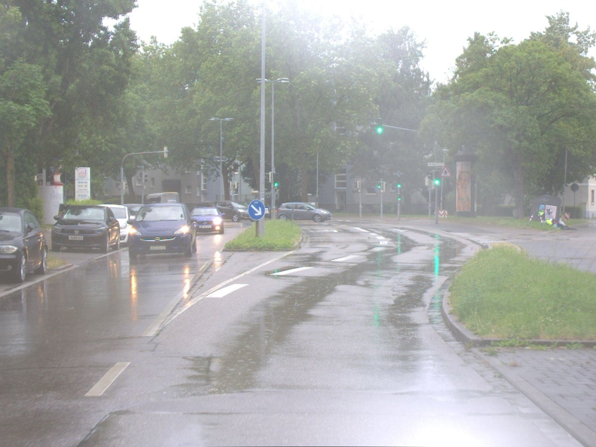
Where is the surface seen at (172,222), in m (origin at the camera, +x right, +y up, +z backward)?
(-3.40, 0.01, -34.58)

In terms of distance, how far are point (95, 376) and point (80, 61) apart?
164ft

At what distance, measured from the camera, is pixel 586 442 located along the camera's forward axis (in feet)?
27.0

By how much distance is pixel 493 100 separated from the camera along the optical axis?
69.2 metres

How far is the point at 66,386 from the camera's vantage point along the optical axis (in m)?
10.5

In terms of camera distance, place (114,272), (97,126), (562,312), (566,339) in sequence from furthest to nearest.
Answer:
1. (97,126)
2. (114,272)
3. (562,312)
4. (566,339)

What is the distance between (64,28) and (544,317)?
45.0 metres

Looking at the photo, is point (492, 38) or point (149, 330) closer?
point (149, 330)

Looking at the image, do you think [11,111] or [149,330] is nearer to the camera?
[149,330]

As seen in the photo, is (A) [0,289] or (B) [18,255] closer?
(A) [0,289]

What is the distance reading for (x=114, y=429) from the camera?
8.58m

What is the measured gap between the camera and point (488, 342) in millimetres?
13111

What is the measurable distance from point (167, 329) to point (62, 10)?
43.7 meters

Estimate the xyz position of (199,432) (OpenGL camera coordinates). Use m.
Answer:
(-0.65, -1.38, -8.48)

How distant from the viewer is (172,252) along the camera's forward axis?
34.2m

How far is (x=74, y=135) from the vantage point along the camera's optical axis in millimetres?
60852

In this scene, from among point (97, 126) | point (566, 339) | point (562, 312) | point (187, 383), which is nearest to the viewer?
point (187, 383)

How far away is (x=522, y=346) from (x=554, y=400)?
3.12 meters

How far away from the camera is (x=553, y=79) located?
72.5m

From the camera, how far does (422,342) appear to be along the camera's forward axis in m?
13.8

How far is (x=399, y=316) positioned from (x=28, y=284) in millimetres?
9692

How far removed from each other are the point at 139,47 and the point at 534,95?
2439 centimetres

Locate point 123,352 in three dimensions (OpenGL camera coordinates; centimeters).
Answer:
(-173, -127, -1267)
